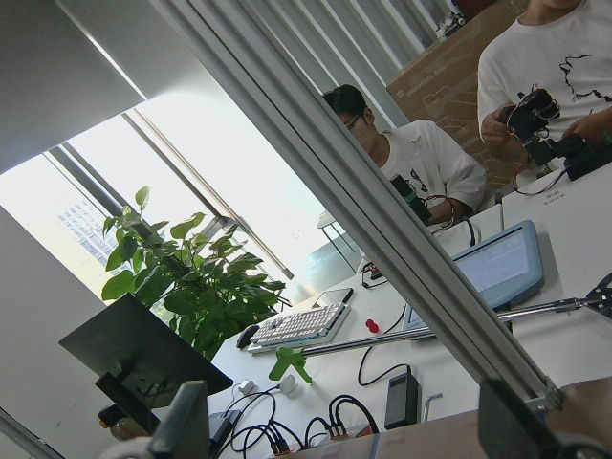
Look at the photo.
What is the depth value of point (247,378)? 134.9 cm
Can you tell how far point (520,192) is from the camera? 108.6 cm
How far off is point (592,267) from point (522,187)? 40.7 cm
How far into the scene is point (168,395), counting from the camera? 113.6 cm
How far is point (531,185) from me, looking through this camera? 107.9 cm
